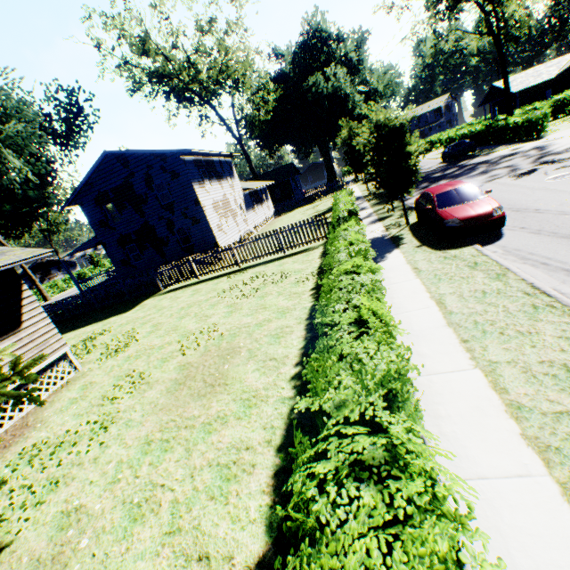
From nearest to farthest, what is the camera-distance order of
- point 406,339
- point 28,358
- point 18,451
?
point 406,339 → point 18,451 → point 28,358

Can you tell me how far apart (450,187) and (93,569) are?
13.6m

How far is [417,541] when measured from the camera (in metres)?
1.61

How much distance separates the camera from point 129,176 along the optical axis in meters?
21.6

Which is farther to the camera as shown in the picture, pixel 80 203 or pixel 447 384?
pixel 80 203

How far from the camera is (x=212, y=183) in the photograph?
24.0 metres

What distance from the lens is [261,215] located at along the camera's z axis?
34375 mm

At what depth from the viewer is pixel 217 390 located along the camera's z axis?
6.77 metres

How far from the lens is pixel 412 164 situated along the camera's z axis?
11898 millimetres

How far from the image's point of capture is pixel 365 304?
4328 millimetres

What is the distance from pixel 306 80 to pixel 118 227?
41474 mm

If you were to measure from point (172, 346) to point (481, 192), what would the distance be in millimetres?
12307

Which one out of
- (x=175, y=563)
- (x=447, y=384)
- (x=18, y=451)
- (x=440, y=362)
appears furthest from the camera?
(x=18, y=451)

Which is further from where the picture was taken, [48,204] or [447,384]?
[48,204]

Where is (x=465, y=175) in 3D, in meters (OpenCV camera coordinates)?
(13.15, -8.02, 20.78)

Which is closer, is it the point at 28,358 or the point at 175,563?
the point at 175,563

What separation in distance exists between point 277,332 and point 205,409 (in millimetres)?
2941

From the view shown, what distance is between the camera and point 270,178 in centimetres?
4700

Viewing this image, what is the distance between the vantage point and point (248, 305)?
37.1ft

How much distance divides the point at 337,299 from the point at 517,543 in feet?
11.7

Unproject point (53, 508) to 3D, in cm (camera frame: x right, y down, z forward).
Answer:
(-418, 405, 515)

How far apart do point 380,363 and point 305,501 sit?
1.44m

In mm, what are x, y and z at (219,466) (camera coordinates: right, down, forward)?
(-1093, 3026, 4758)
